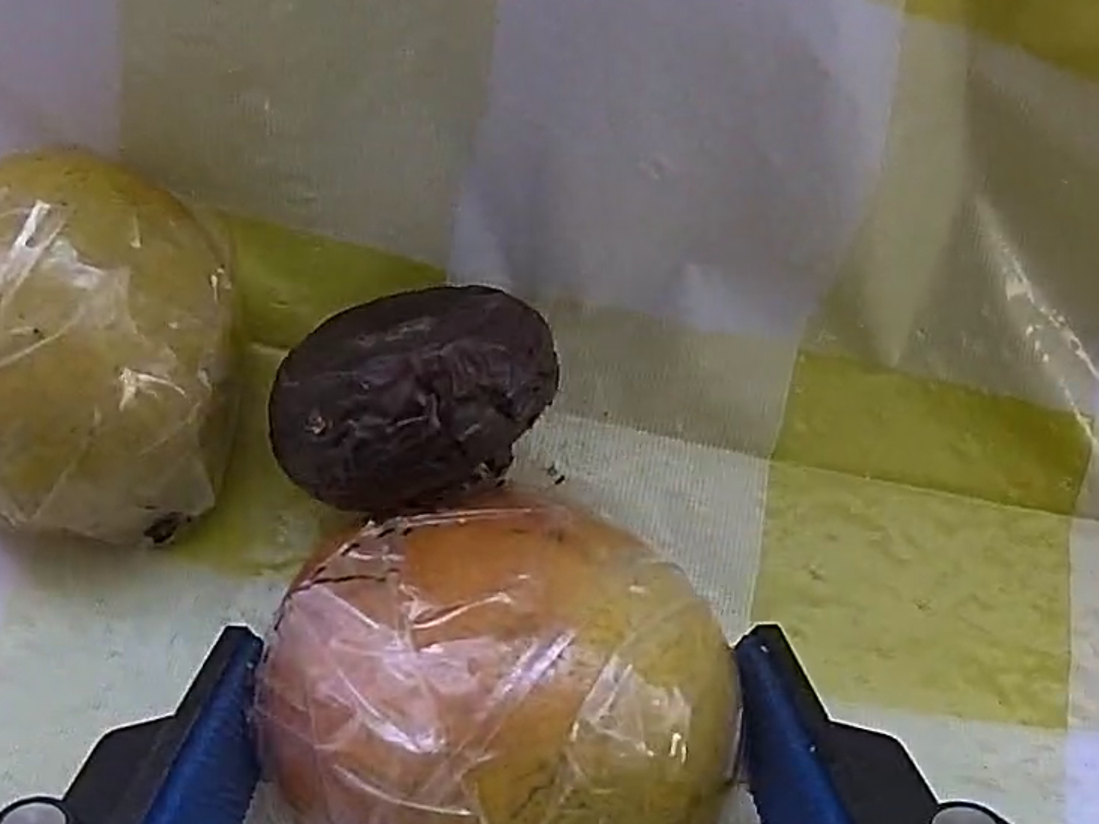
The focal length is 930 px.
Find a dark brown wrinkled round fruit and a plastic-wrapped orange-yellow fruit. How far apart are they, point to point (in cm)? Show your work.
Dark brown wrinkled round fruit: at (407, 399), depth ≈ 11.1 cm
Plastic-wrapped orange-yellow fruit: at (499, 697), depth ≈ 9.3 cm
Offset in the image plane ≈ 3.3 cm
Depth offset = 11.1 - 9.3 = 1.8 cm
Total distance = √(offset in the image plane² + depth offset²) = √(3.3² + 1.8²) = 3.8 cm
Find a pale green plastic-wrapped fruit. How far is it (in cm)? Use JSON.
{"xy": [65, 332], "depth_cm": 12.0}
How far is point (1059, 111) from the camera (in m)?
0.11
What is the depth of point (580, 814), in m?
0.09
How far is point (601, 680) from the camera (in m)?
0.09
